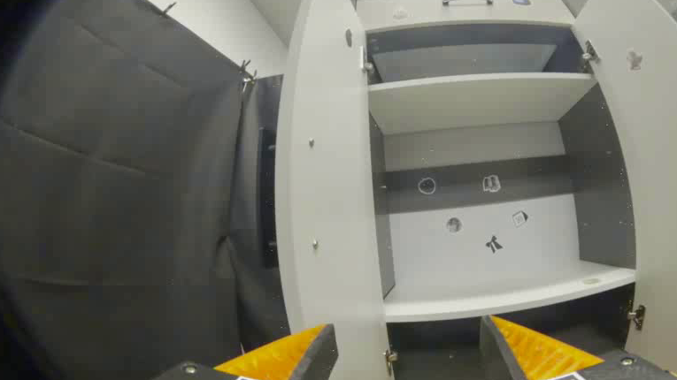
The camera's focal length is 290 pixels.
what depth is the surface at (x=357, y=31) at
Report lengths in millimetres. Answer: 472
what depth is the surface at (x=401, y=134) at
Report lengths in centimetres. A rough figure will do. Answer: 74
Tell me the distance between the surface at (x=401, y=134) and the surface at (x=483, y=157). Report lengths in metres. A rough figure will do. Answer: 0.23
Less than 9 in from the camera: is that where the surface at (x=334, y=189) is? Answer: No
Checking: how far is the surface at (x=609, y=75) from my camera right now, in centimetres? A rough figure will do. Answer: 30
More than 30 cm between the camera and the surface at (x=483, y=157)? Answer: Yes
